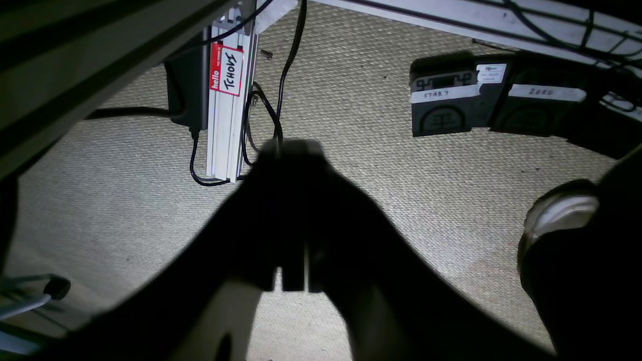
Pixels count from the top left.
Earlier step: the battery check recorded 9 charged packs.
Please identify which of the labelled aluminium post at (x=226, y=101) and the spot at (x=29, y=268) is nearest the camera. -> labelled aluminium post at (x=226, y=101)
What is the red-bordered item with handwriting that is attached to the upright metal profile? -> It is a name-tag sticker.
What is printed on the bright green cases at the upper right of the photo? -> The cases at the upper right are black rather than bright green, and they bear pale label strips.
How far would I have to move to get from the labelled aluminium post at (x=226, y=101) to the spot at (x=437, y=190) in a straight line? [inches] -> 17.0
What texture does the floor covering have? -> A fine, speckled, carpet-like weave.
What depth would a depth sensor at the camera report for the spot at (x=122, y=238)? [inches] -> 36.3
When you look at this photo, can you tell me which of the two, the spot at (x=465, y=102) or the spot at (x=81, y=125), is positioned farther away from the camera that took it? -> spot at (x=81, y=125)
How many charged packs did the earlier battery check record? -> The earlier battery check recorded 9 charged packs.
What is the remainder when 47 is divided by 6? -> The remainder is 5.
